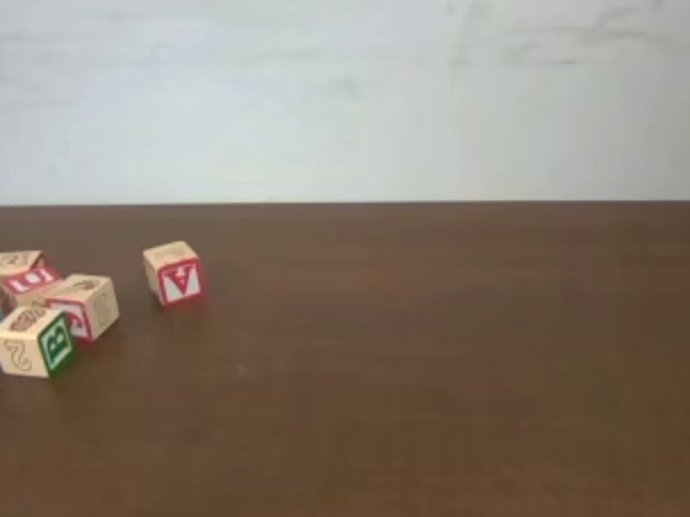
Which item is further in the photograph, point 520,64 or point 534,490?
point 520,64

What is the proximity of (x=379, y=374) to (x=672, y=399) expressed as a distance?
6.14 inches

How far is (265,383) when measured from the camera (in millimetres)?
412

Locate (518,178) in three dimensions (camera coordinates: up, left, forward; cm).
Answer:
(6.6, -14.4, 61.4)

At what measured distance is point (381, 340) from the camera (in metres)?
0.44

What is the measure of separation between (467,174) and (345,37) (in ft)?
0.49

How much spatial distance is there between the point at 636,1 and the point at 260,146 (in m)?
0.31

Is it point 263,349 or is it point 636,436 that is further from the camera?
point 263,349

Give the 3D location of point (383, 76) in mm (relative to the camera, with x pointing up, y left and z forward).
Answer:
(143, -31, 590)

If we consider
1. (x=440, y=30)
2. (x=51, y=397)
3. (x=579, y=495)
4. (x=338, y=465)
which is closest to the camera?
(x=579, y=495)

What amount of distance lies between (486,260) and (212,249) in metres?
0.21

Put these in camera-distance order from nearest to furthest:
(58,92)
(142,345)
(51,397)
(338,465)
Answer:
(338,465)
(51,397)
(142,345)
(58,92)

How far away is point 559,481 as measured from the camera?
13.10 inches

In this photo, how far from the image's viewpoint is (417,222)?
0.59 m

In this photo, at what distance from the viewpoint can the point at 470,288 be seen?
0.49m

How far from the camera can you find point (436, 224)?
1.922 ft

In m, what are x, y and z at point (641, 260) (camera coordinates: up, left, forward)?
(-0.002, -0.207, 0.512)

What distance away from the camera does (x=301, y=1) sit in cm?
57.1

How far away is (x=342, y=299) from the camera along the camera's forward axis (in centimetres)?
49.1

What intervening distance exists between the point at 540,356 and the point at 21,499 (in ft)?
0.92

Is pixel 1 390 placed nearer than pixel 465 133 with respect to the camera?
Yes

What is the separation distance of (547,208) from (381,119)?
153 mm

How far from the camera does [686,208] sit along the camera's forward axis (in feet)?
1.92
